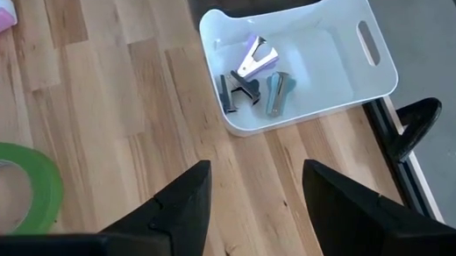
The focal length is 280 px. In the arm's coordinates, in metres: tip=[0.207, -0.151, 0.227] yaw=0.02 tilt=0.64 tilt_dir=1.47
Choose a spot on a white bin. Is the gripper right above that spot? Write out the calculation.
White bin: pixel (311, 32)
Spot straight below the gripper: (224, 191)
Gap right in the image ≈ 0.115 m
Gap up in the image ≈ 0.214 m
Image right, in the arm's axes = (cos(yaw), sin(yaw)) = (cos(0.02), sin(0.02)) = (1.000, 0.020)
Image up, in the arm's axes = (-sin(yaw), cos(yaw)) = (-0.020, 1.000)
Move = gap right × image right + gap up × image up = 0.115 × (1.000, 0.020) + 0.214 × (-0.020, 1.000) = (0.111, 0.216) m
New position = tip + move = (0.207, -0.151) + (0.111, 0.216) = (0.318, 0.065) m
Length of the move = √(0.111² + 0.216²) = 0.243 m
Lined up (within 0.02 m)? 0.243 ≥ 0.02, so no
